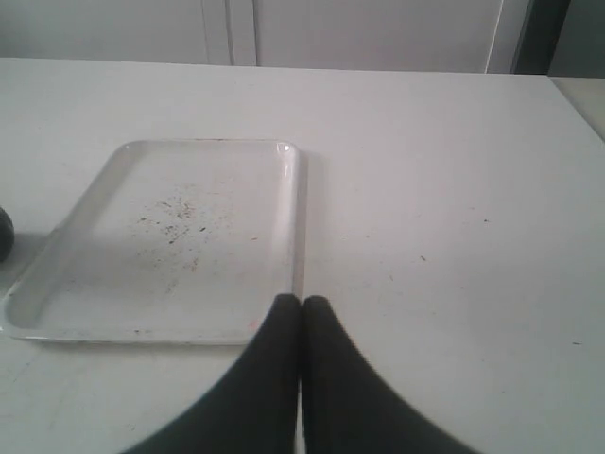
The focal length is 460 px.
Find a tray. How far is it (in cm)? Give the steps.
Position in the image: (173, 251)
Endpoints: (50, 238), (293, 243)
Size in the image = √((293 − 50)² + (243 − 238)²) = 243 px
True size ≈ 19.6 cm
Distance from the camera = focal length × true size / size in the image = 460 × 19.6 / 243 = 37.1 cm
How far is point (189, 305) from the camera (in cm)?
33.0
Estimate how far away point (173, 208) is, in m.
0.422
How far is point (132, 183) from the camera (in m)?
0.455
